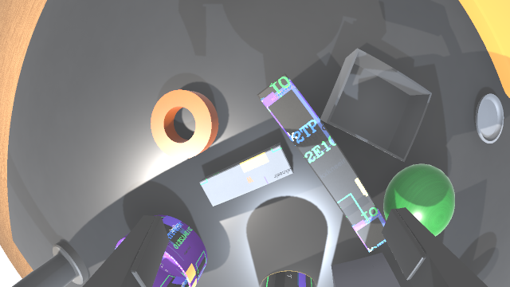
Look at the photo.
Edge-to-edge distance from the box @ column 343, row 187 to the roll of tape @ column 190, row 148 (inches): 2
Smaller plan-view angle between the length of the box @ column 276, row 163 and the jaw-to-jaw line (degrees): 26
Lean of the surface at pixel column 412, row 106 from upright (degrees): 0
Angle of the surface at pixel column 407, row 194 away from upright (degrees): 28
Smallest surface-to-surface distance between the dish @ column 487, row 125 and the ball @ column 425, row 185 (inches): 3
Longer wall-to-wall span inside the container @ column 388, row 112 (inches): 3
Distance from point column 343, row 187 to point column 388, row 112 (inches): 4
